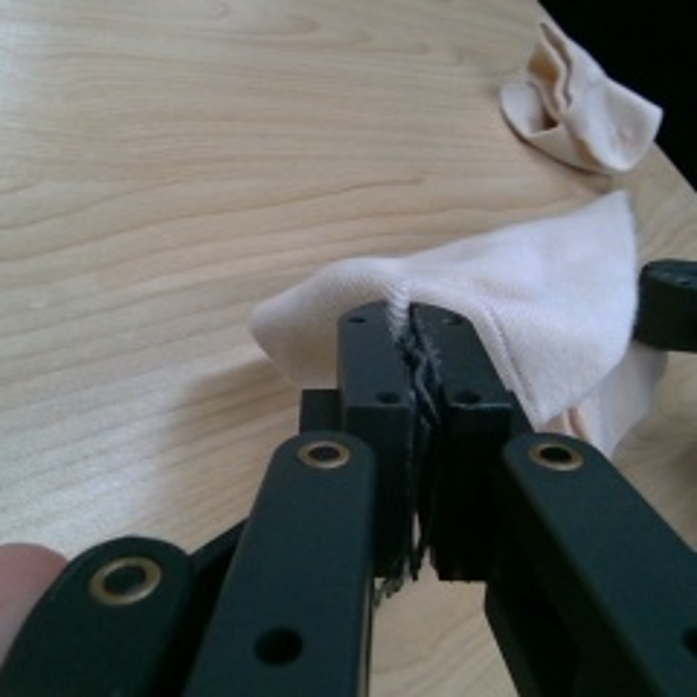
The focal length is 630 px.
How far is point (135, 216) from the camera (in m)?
0.168
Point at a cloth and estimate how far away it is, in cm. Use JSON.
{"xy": [573, 111], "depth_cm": 33.1}
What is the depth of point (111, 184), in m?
0.169
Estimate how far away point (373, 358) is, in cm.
9.3
